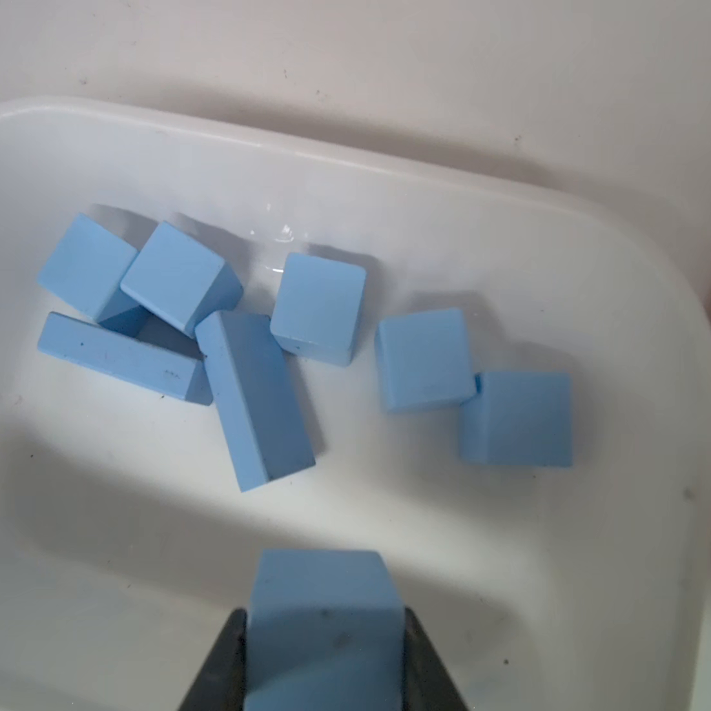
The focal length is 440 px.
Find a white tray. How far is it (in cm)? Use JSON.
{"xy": [25, 531], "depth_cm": 18.0}
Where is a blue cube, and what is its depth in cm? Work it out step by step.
Pixel: (314, 327)
Opposite edges: (276, 300), (358, 317)
Apparent size = √((358 − 276)² + (317 − 300)²) = 84 px
Actual size ≈ 3.0 cm
Depth = focal length × actual size / apparent size = 440 × 3.0 / 84 = 15.7 cm
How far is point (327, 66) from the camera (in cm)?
20.5
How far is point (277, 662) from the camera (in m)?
0.081
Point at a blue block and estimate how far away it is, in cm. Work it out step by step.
Pixel: (322, 706)
Opposite edges: (246, 657), (402, 661)
Apparent size = √((402 − 246)² + (661 − 657)²) = 156 px
Actual size ≈ 2.9 cm
Depth = focal length × actual size / apparent size = 440 × 2.9 / 156 = 8.2 cm
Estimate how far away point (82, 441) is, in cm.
18.4
